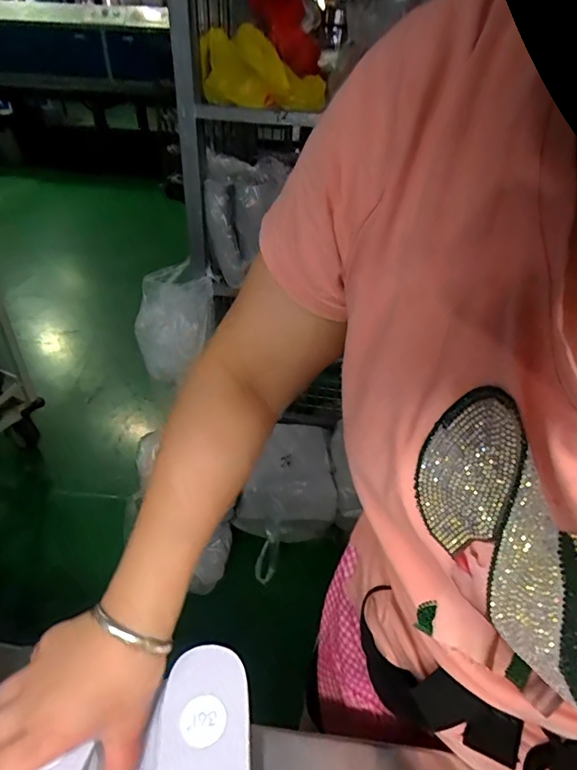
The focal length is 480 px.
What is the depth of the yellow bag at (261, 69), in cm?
101.6
